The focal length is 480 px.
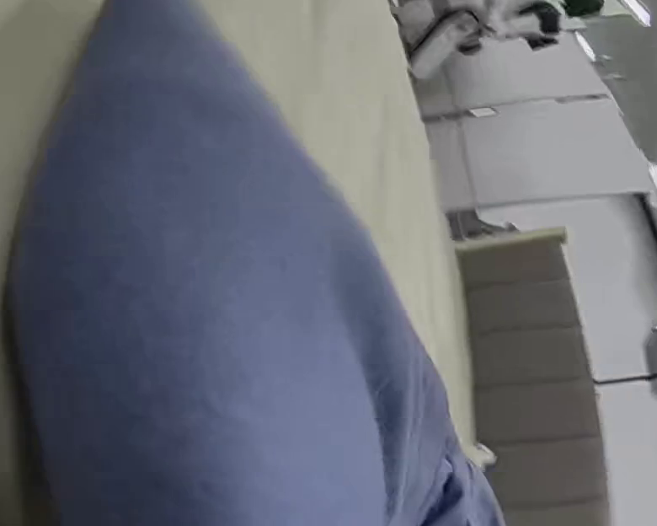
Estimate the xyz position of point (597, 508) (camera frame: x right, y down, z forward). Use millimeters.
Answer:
(647, 554, 914)

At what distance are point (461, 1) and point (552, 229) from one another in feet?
5.492

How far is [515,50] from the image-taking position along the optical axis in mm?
3864

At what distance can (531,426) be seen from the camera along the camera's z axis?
1098 millimetres

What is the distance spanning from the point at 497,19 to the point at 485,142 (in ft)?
3.941

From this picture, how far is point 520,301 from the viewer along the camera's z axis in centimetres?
132.7

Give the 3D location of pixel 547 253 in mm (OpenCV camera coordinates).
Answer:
(681, -41, 1402)

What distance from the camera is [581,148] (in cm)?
301.3

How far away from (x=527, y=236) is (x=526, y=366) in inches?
18.00

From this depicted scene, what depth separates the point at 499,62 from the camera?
3827 mm

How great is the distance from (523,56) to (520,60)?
0.208 ft

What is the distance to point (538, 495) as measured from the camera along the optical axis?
98.7 cm

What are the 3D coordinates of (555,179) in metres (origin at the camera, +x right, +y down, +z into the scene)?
(1.496, -0.568, 2.933)

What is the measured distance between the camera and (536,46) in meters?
2.436

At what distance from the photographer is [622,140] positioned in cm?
294.5

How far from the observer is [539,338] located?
123.9 cm

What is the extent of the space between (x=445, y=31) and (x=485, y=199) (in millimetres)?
1098
